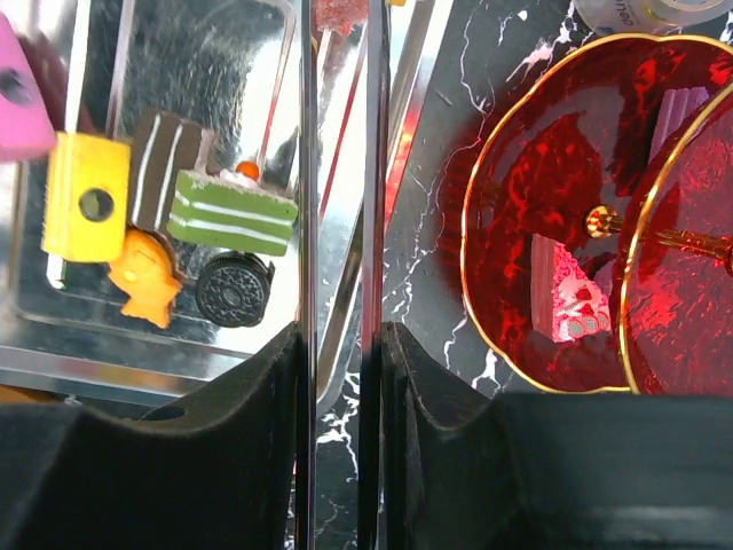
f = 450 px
Which is the closer of the two, pixel x=186, y=528 or pixel x=643, y=70?
Answer:
pixel x=186, y=528
Can you tell how far pixel x=591, y=32 is from the camera? A rough figure will do.
Answer:
about 287 mm
whether pixel x=615, y=398 is farther from the viewer than pixel x=448, y=29
Return a boolean.
Answer:
false
So how far away from us is pixel x=286, y=177 in this picture? A rough figure will do.
Answer:
about 280 mm
Compute the depth of pixel x=92, y=34 in camera coordinates. A rough figure will do.
Answer:
about 243 mm
Judging from the image, how far is pixel x=448, y=29 from pixel x=92, y=34? A rough figure will do.
Answer:
about 203 mm
